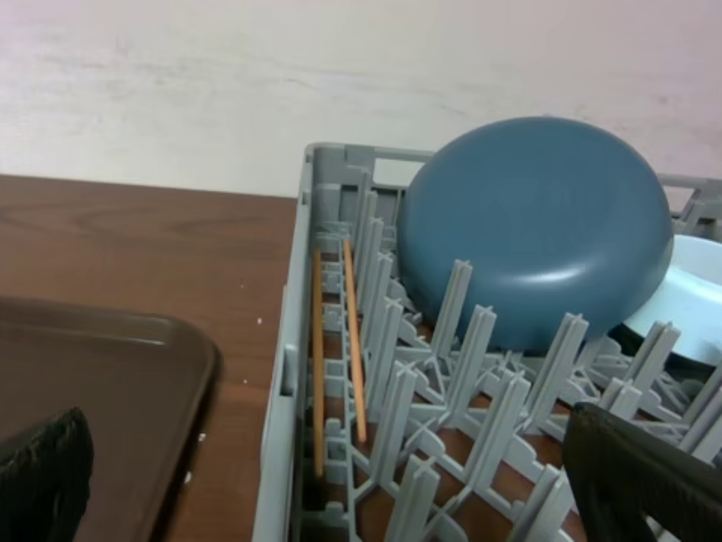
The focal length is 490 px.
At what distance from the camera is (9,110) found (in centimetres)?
52.8

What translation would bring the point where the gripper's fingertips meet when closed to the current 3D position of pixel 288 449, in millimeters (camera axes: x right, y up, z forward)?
(-17, -29, 78)

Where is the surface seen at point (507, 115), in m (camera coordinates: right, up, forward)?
(0.167, 0.180, 0.578)

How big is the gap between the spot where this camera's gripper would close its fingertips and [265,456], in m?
0.083

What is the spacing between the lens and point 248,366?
347mm

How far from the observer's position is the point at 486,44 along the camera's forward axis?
0.538m

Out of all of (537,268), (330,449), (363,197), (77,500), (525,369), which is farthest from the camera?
(363,197)

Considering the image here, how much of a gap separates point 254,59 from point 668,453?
21.40 inches

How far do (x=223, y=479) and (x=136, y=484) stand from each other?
4.7 cm

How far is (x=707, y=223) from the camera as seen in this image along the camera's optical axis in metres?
0.557

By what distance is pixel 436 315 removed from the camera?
37.7cm

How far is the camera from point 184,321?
1.182 ft

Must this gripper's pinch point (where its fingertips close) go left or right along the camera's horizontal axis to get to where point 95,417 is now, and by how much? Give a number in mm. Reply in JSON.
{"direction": "left", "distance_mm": 154}

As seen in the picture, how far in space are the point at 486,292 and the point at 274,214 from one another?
0.303m

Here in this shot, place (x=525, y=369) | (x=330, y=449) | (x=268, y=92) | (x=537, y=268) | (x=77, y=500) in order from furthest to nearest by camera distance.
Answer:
(x=268, y=92)
(x=525, y=369)
(x=537, y=268)
(x=330, y=449)
(x=77, y=500)

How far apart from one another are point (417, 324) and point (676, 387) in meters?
0.182

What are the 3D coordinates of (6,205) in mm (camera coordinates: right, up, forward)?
(-389, 72, 499)

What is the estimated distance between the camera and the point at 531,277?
1.094ft

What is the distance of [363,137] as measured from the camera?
578mm

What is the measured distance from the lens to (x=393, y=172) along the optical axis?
50.7 cm

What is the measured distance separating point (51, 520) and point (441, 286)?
30.6 cm

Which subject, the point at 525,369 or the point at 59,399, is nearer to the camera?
the point at 59,399

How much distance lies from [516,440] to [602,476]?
0.718 ft

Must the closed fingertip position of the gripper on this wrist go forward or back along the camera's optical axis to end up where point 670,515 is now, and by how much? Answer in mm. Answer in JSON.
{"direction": "back", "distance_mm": 22}

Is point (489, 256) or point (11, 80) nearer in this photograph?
point (489, 256)

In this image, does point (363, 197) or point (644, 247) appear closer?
point (644, 247)

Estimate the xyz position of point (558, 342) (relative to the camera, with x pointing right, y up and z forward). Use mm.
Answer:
(116, -42, 300)
